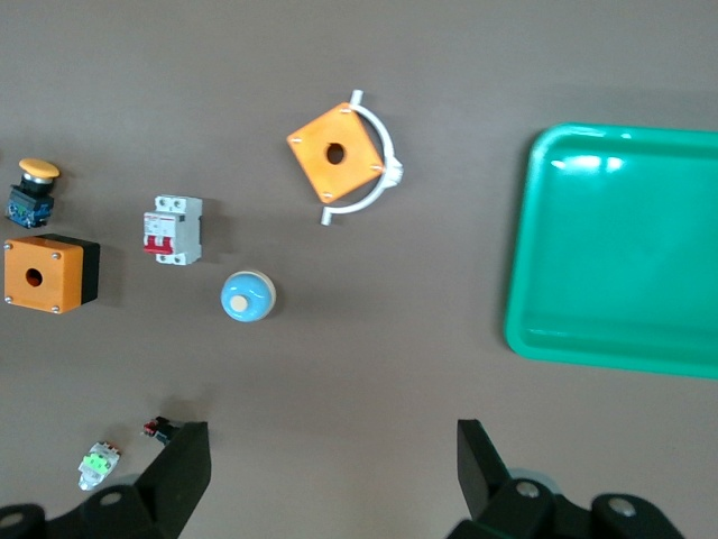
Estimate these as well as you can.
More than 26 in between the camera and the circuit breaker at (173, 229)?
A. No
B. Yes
A. No
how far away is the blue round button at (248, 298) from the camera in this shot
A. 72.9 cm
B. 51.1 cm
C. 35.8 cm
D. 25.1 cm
B. 51.1 cm
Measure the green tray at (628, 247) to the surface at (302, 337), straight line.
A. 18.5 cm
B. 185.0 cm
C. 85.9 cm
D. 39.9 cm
D. 39.9 cm
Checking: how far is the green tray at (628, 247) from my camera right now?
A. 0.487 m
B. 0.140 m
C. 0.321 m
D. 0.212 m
A. 0.487 m
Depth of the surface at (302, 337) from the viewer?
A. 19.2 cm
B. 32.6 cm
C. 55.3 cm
C. 55.3 cm
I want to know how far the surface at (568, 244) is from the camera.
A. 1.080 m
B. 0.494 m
B. 0.494 m
